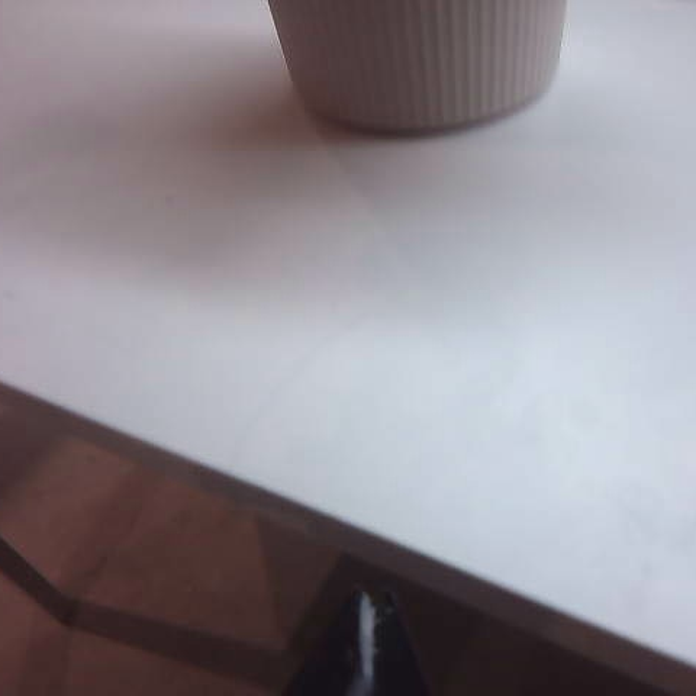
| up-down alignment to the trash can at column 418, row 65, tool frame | 1.9 cm up |
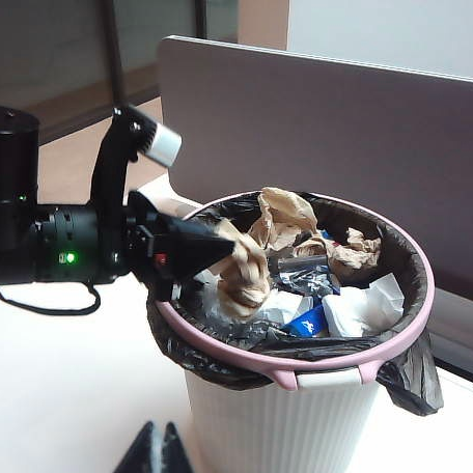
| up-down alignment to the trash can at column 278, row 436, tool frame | 27.4 cm down |
